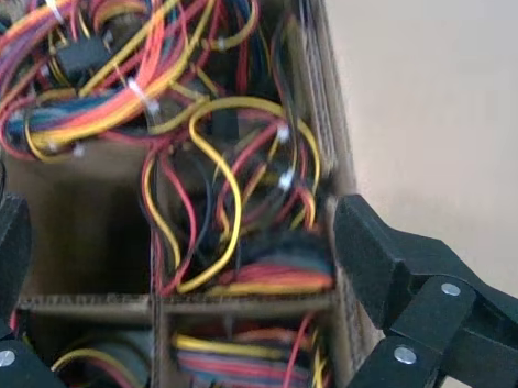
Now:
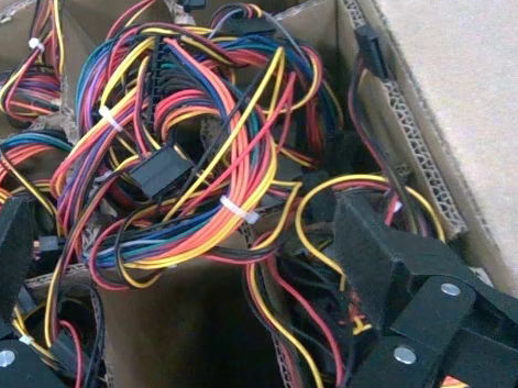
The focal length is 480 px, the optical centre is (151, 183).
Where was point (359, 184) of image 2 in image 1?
[260, 112]
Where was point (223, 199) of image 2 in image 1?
[130, 81]
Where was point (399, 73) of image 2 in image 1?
[319, 26]
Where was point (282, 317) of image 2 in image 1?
[163, 211]
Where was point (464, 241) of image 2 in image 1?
[334, 176]
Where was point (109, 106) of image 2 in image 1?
out of view
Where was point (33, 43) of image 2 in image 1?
out of view
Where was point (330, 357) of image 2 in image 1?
[196, 253]
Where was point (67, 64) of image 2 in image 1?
out of view
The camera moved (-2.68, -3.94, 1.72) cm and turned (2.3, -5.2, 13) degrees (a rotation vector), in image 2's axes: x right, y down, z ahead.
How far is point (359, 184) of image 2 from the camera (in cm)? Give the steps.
In image 1: (260, 112)
Lens distortion: small
Without the rotation = (260, 112) rotated by (-2.3, 5.2, -13) degrees = (289, 102)
Shift in y = 102 - 184 = -82 px
Pixels from centre = 102 - 183 = -81 px
Depth = (focal length * move down - pixels from centre * move ahead) / shift = (480 * (-3.94) - (-81) * 1.72) / (-82) = (-1891.2 - (-139.32)) / (-82) = -1751.88 / (-82) = 21.4 cm
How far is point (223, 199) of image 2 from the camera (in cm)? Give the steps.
In image 1: (130, 81)
Lens distortion: small
Without the rotation = (130, 81) rotated by (-2.3, 5.2, -13) degrees = (153, 103)
Shift in y = 103 - 199 = -96 px
Pixels from centre = 103 - 183 = -80 px
Depth = (focal length * move down - pixels from centre * move ahead) / shift = (480 * (-3.94) - (-80) * 1.72) / (-96) = (-1891.2 - (-137.6)) / (-96) = -1753.6 / (-96) = 18.3 cm
